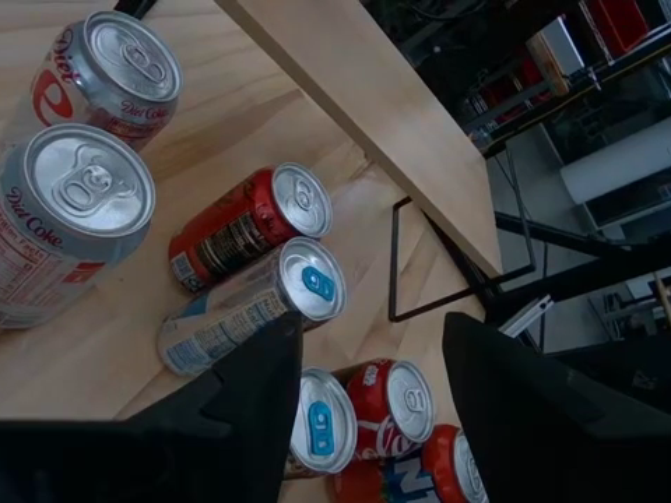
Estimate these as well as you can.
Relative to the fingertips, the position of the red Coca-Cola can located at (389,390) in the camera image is lower.
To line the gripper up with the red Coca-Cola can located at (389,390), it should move 2.5 centimeters right and 12.7 centimeters down.
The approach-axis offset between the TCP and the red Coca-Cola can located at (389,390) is 14.9 centimeters.
